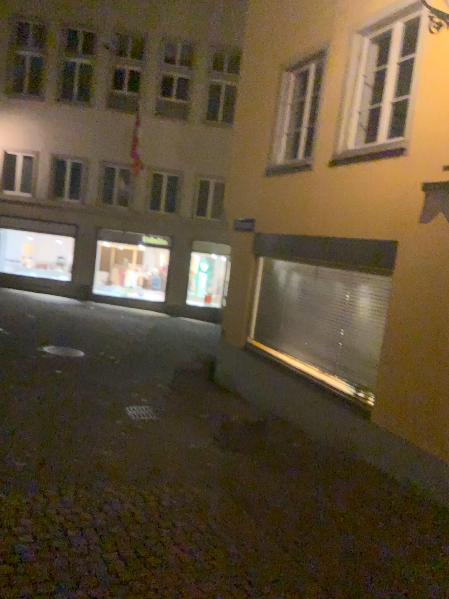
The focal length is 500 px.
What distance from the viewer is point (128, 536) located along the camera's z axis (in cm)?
328

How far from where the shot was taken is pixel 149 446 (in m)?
4.98

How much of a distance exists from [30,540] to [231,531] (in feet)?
4.38

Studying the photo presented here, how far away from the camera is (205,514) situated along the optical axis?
147 inches

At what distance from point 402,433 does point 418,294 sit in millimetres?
1343

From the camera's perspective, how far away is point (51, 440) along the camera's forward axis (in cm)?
482

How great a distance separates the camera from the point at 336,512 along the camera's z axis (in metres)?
3.99

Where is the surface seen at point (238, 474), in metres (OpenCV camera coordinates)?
(0.14, 1.65, 4.56)

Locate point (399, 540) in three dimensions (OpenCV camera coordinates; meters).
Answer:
(1.27, 1.79, 3.62)

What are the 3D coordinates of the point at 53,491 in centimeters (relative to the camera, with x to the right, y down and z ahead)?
(-129, 150, 381)

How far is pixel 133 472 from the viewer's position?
434 cm

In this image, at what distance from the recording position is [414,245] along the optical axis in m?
4.76

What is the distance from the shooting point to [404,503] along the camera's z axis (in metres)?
4.24

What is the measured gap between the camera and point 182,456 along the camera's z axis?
4.85 metres
